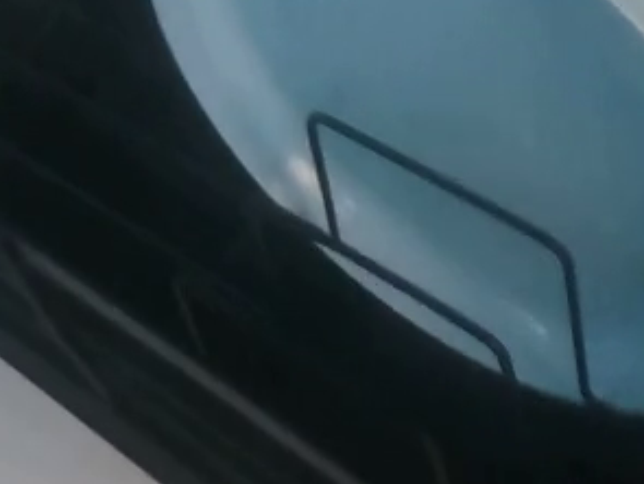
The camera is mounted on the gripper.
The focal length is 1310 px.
Calculate the distance from the plate at 466,81 to the surface at 328,110.
~5.8 cm

Need depth of the surface at 339,103 from the camera.
~36.6 cm

Which sits further from the lens, the plate at 466,81 or the surface at 241,225?
the surface at 241,225

Give me the depth of the surface at 88,97.
~46.4 cm

